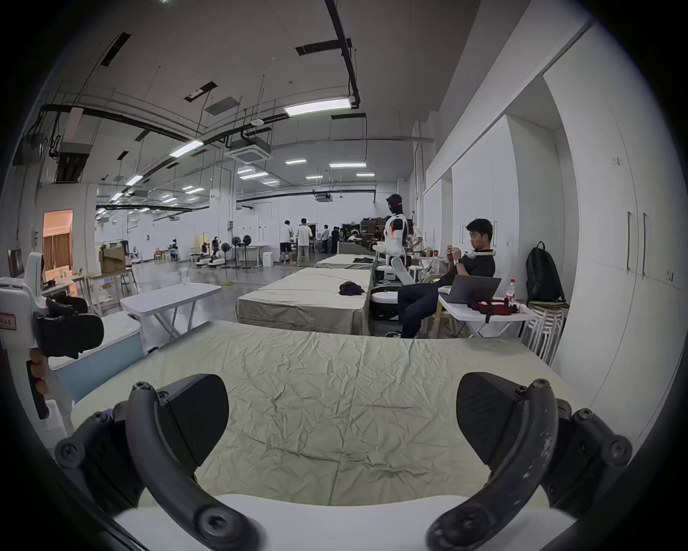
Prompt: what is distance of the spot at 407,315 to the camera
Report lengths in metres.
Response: around 1.54m

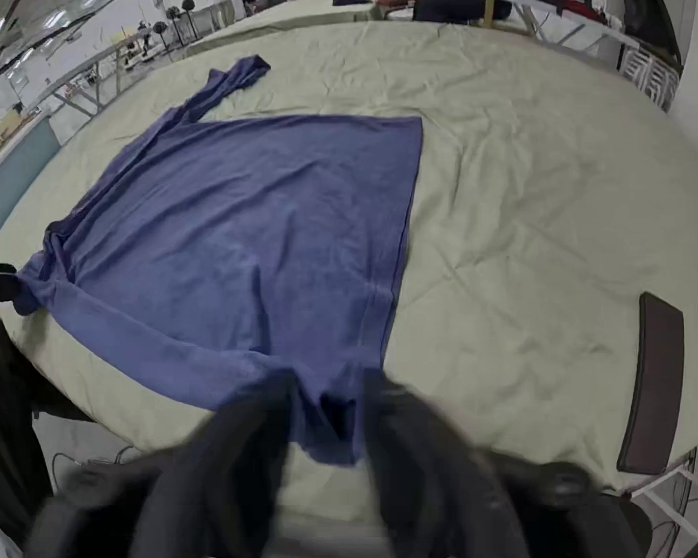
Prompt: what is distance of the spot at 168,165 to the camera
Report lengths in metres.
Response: around 0.34m

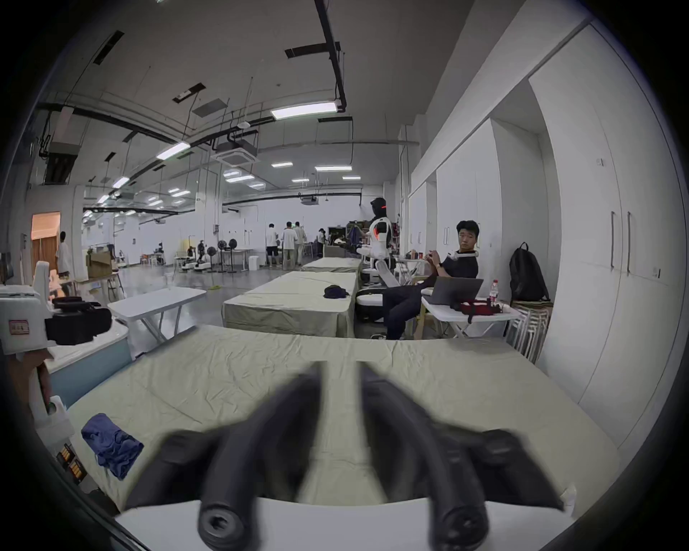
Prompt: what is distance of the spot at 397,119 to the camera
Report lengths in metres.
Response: around 5.27m

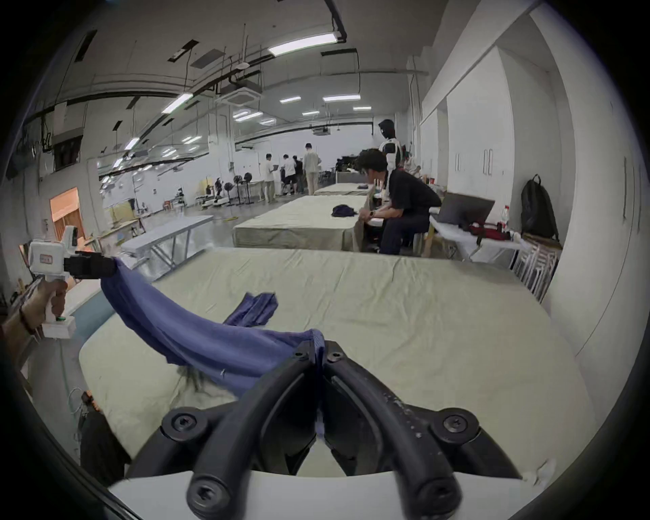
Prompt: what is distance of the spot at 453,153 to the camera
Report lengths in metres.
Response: around 2.16m

